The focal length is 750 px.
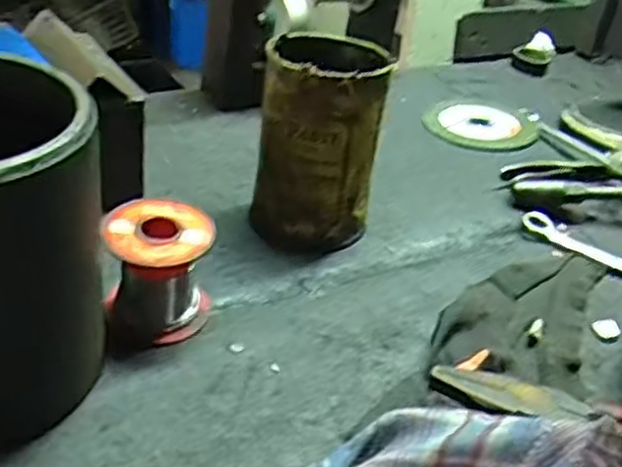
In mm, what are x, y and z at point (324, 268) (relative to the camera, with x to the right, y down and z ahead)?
(8, 21, 450)

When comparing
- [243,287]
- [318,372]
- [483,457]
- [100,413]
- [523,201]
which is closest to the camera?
[483,457]

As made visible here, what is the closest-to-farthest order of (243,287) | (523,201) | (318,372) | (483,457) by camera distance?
(483,457), (318,372), (243,287), (523,201)

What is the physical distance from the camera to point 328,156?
42.7 centimetres

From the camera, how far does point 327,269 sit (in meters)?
0.448

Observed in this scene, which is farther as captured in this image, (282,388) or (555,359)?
(555,359)

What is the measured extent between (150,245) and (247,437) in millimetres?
100

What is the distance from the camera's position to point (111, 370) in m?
0.358

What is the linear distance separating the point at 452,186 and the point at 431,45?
423 millimetres

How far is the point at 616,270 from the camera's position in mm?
483

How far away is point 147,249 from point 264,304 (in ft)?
0.282

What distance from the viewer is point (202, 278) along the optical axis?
0.423 metres

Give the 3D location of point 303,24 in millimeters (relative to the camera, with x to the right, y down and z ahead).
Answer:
(-6, -170, 605)

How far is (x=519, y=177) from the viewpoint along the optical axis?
1.824 ft

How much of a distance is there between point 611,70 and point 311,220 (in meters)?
0.587

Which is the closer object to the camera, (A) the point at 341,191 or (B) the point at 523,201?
(A) the point at 341,191

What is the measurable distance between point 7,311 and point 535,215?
1.200 feet

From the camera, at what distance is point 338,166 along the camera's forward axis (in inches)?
16.94

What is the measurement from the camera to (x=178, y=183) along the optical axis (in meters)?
0.522

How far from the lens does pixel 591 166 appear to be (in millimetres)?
579

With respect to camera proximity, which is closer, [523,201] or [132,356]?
[132,356]

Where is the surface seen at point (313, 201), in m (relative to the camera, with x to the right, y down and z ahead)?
(0.001, -0.019, 0.442)

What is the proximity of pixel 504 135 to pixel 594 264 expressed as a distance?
0.192m
